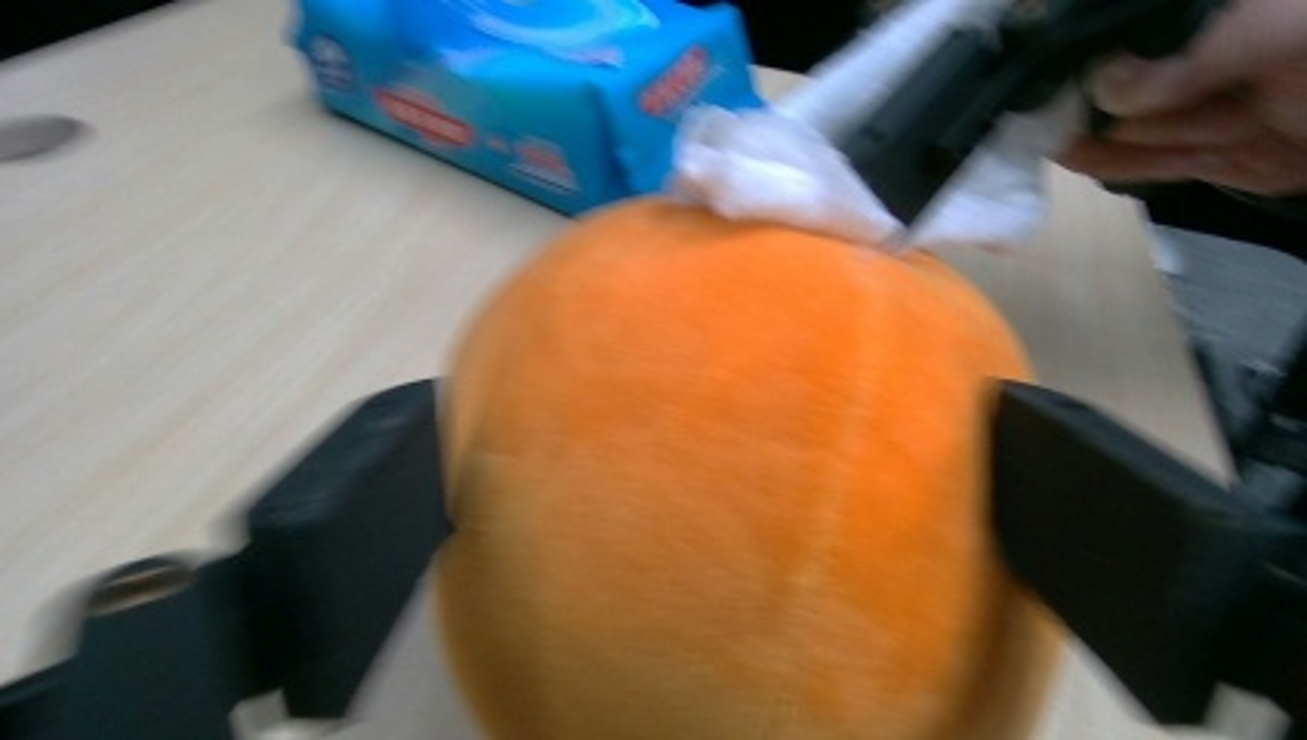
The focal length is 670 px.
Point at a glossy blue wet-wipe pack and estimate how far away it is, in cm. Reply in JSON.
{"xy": [540, 90], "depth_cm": 25.6}
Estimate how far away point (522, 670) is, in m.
0.084
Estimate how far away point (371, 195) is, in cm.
29.7
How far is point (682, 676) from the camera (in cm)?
7.7
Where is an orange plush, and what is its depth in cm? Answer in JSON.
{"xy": [719, 571], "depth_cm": 7.9}
